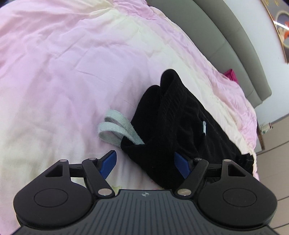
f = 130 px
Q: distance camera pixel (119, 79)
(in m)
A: 0.231 m, roughly.
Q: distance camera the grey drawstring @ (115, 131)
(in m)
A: 0.161 m, roughly.
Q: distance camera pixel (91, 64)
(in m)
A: 0.201 m, roughly.
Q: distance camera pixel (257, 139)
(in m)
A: 1.268 m, roughly.
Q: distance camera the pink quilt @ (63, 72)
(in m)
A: 0.162 m, roughly.
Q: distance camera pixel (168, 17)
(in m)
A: 0.752 m, roughly.
